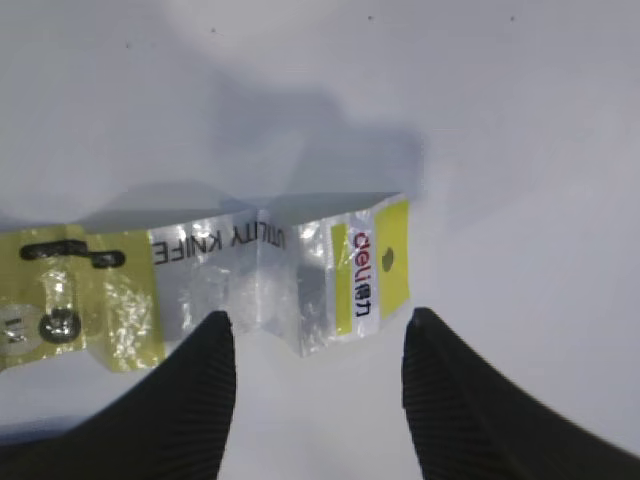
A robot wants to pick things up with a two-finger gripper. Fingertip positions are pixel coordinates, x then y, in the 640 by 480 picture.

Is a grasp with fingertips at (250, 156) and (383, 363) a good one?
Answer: Yes

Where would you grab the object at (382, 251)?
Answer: [[312, 130], [365, 373]]

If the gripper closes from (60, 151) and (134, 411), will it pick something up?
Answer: Yes

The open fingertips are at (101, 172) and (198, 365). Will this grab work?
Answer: Yes

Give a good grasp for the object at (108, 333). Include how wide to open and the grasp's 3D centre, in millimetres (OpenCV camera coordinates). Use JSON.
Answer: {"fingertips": [[146, 419], [153, 126]], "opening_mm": 89, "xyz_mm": [-49, 18, 140]}

